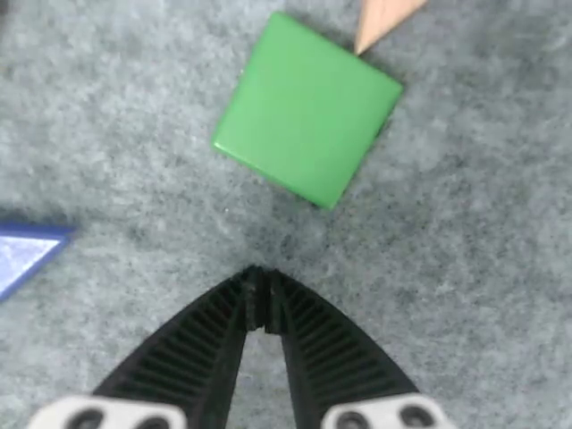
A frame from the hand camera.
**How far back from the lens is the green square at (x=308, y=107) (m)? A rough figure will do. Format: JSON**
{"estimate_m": 0.10}

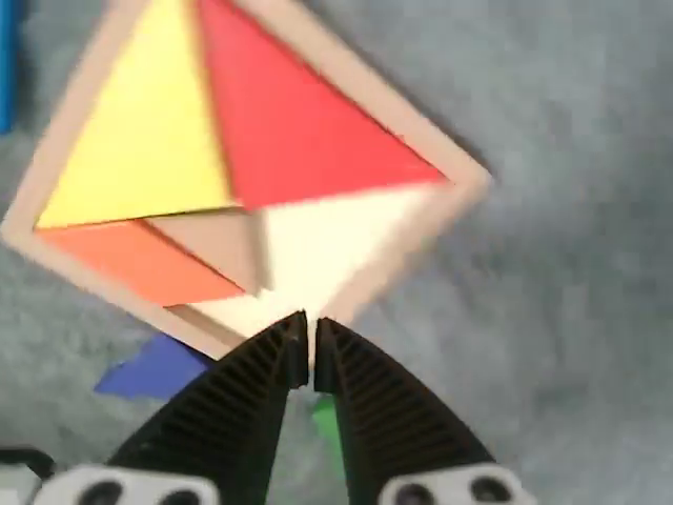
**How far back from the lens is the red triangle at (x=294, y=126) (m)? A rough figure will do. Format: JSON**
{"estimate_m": 0.15}

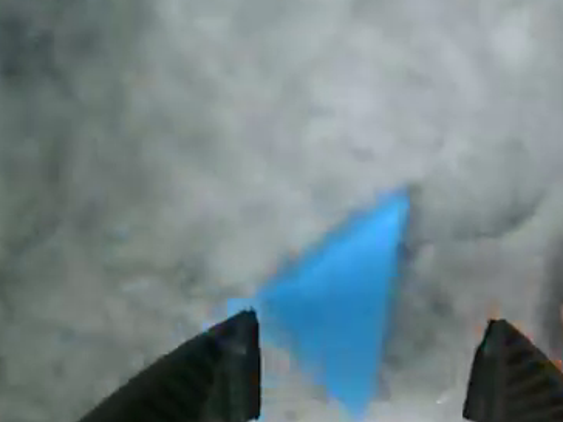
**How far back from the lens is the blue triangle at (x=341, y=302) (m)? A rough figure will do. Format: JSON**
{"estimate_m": 0.14}

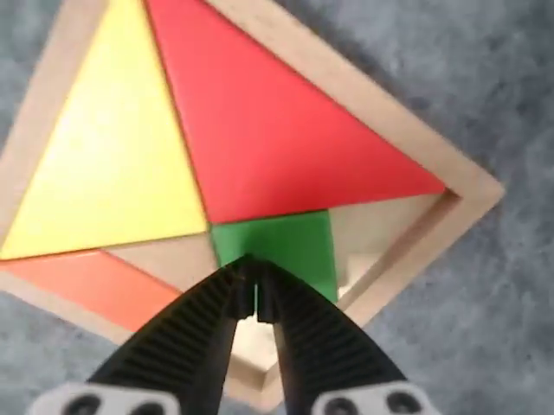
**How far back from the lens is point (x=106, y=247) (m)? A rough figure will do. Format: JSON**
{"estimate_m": 0.13}

